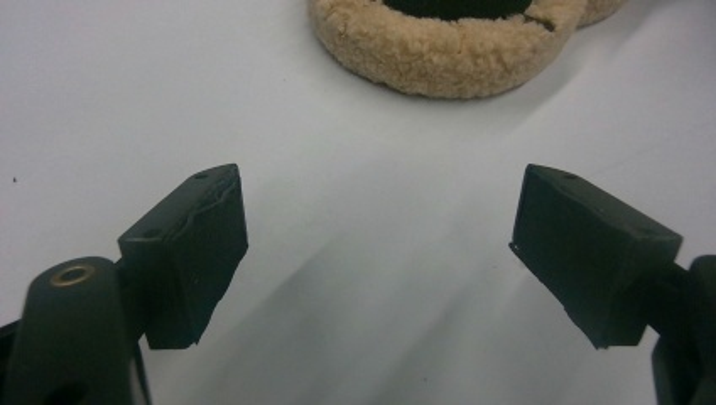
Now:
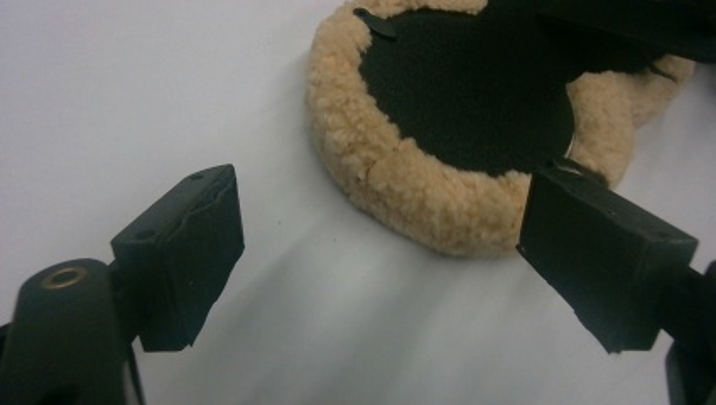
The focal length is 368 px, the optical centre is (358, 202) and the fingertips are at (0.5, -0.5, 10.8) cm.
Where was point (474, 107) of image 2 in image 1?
out of view
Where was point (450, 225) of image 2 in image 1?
[408, 55]
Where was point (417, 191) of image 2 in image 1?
[380, 28]
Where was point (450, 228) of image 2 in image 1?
[408, 58]
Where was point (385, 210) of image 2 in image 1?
[362, 56]
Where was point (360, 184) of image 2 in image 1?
[342, 39]
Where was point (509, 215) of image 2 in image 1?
[457, 46]
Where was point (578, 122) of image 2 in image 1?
out of view
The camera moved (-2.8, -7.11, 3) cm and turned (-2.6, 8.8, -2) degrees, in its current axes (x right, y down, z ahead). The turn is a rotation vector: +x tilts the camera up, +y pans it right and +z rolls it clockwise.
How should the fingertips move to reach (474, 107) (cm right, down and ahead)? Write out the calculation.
In image 1: out of view, so can't triangulate
Estimated depth: about 14.4 cm
Right of the camera = (x - centre x) * depth / focal length = (474 - 358) * 14.4 / 368 = 4.5 cm
Down from the camera = (y - centre y) * depth / focal length = (107 - 202) * 14.4 / 368 = -3.7 cm
From the fingertips = (right, down, depth) - fingertips = (4.5, -3.7, 14.4) - (0.5, -0.5, 10.8) = (4.0, -3.2, 3.6) cm
Between the fingers? no
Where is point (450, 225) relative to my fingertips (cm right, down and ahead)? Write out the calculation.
In image 1: (408, 55)
Lens distortion: small
Without the rotation = (408, 55) rotated by (2.6, -8.8, 2) degrees = (357, 38)
Parallax in y = 38 - 225 = -187 px
Pixels from centre = 38 - 202 = -164 px
Depth = (focal length * move down - pixels from centre * move ahead) / parallax = (368 * (-7.11) - (-164) * 3) / (-187) = (-2616.48 - (-492)) / (-187) = -2124.48 / (-187) = 11.4 cm
Right of the camera = (x - centre x) * depth / focal length = (450 - 358) * 11.4 / 368 = 2.9 cm
Down from the camera = (y - centre y) * depth / focal length = (225 - 202) * 11.4 / 368 = 0.7 cm
From the fingertips = (right, down, depth) - fingertips = (2.9, 0.7, 11.4) - (0.5, -0.5, 10.8) = (2.4, 1.2, 0.6) cm
Between the fingers? maybe
